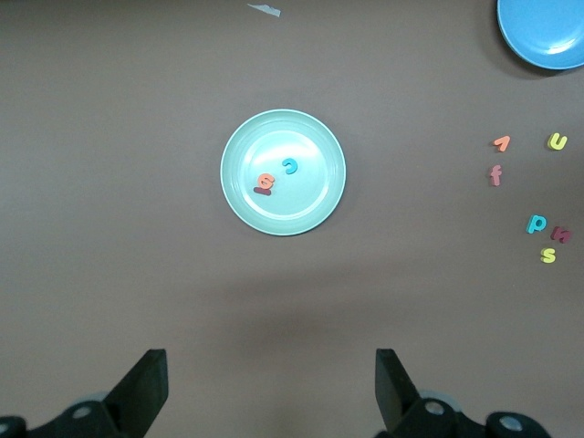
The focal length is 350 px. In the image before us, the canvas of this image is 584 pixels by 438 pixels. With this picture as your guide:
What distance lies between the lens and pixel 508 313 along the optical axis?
1.970ft

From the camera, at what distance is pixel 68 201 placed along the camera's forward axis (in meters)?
0.588

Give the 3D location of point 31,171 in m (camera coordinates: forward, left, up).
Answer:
(0.584, 0.439, 0.087)

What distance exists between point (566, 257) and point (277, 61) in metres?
0.581

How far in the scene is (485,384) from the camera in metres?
0.612

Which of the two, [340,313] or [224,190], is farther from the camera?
[340,313]

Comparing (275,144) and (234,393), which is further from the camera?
(234,393)

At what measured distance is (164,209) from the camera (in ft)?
1.930

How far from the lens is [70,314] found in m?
0.605

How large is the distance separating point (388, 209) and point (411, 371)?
0.939 feet

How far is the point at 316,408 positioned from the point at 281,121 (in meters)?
0.493

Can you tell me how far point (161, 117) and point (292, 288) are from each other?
35.6 centimetres

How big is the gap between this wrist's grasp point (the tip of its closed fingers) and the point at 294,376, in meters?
0.493

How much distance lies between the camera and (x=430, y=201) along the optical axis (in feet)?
1.916

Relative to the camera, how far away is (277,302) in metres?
0.601

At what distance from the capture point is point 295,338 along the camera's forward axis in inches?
23.86

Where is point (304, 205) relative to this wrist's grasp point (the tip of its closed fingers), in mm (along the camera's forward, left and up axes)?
(414, -26, 90)

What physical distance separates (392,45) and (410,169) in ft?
0.656

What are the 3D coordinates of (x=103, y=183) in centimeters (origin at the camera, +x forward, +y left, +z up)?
(58.5, 31.8, 6.5)

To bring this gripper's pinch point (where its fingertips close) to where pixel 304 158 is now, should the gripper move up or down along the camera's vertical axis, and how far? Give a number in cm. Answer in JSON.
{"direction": "up", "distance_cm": 16.7}

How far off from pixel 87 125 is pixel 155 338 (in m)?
0.376

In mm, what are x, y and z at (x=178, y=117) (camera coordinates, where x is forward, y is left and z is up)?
(574, 190, 172)

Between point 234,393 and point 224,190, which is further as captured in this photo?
point 234,393

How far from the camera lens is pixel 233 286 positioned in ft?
1.965

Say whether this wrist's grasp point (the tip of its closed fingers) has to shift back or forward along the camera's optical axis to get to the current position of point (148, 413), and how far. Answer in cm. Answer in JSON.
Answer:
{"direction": "back", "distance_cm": 3.3}
